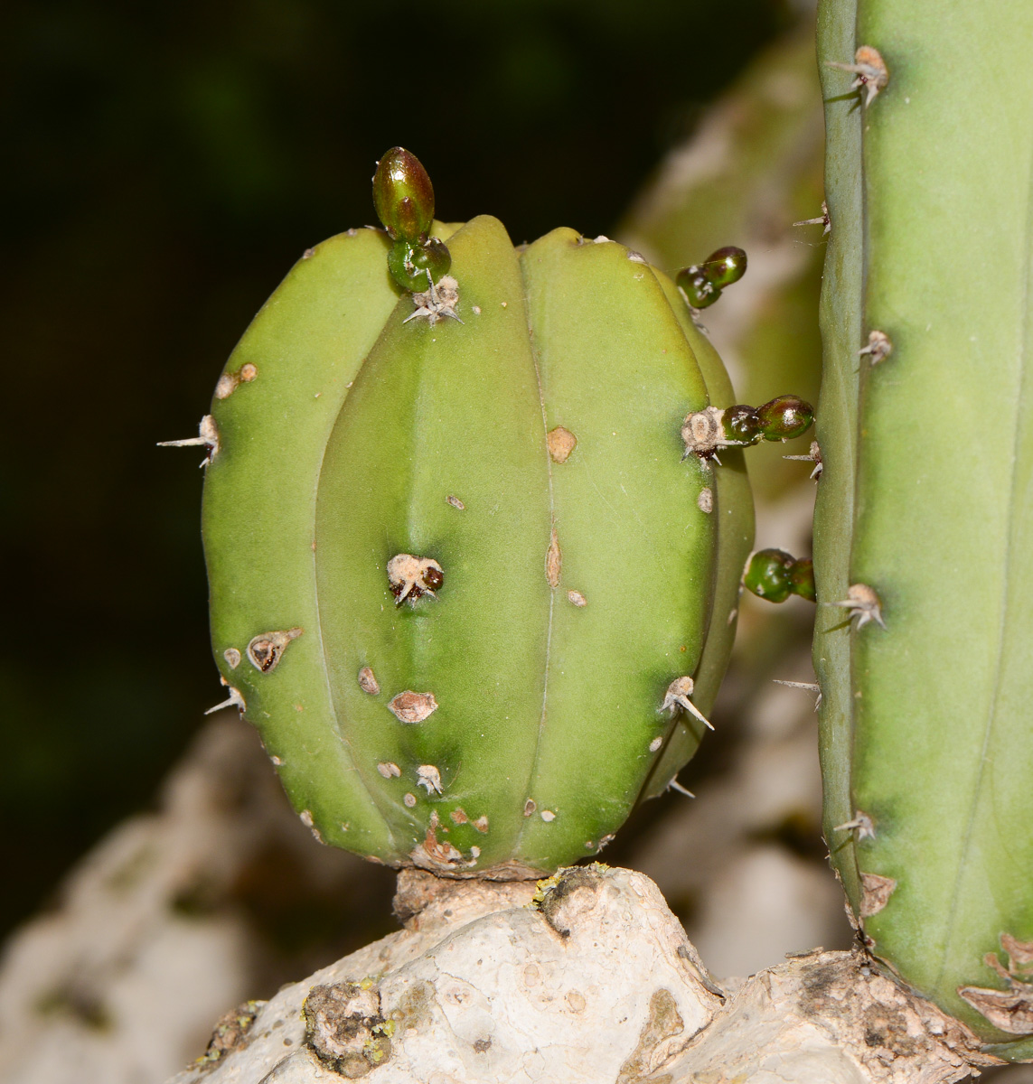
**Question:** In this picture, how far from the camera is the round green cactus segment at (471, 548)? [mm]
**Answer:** 184 mm, roughly.

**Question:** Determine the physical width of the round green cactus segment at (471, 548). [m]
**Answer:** Approximately 0.062 m.

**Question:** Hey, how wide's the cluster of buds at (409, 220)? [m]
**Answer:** I'd put it at 0.006 m.

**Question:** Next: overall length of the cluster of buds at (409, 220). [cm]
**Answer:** Best guess, 1.6 cm.

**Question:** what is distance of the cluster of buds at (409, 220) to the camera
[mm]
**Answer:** Roughly 184 mm from the viewpoint.

